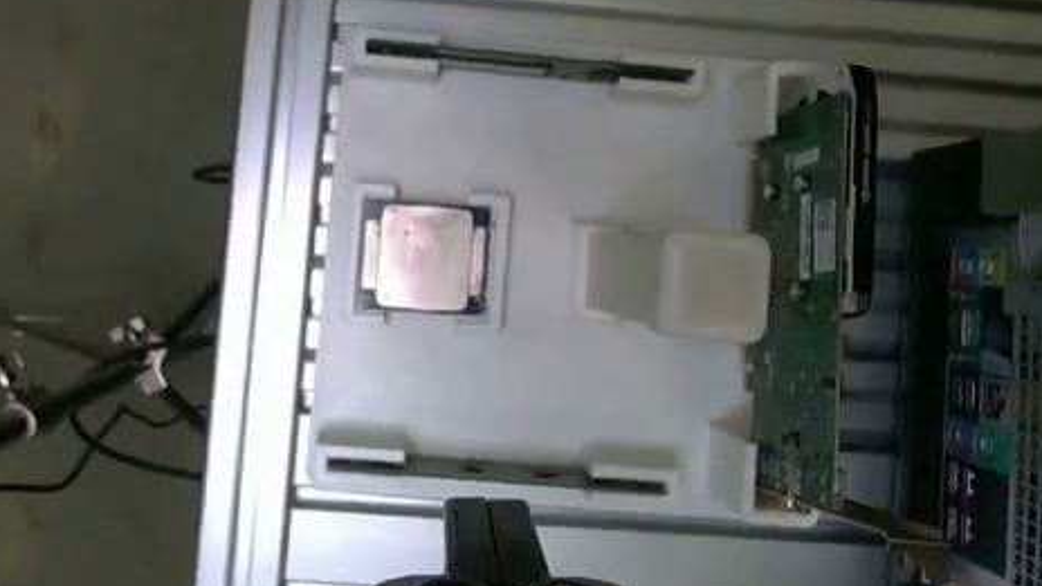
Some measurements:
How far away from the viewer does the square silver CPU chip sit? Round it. I'd say 0.36 meters.
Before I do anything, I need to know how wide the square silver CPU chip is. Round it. Around 0.05 meters, I'd say.
